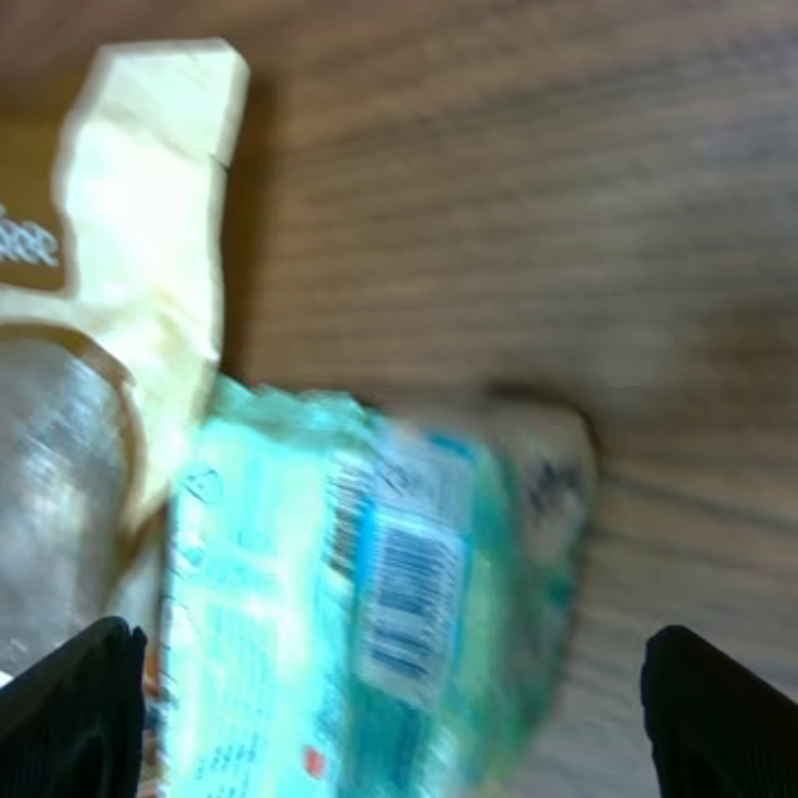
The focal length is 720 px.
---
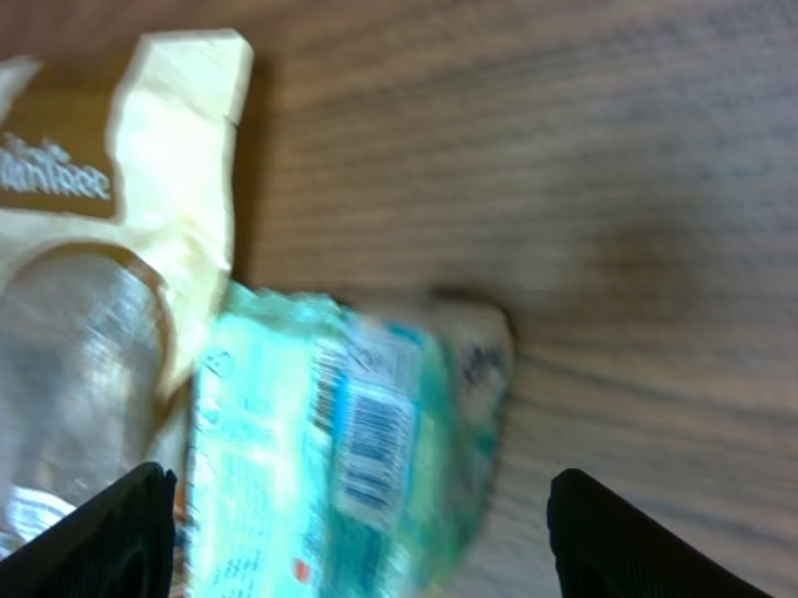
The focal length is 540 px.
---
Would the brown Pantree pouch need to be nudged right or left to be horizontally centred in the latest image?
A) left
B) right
B)
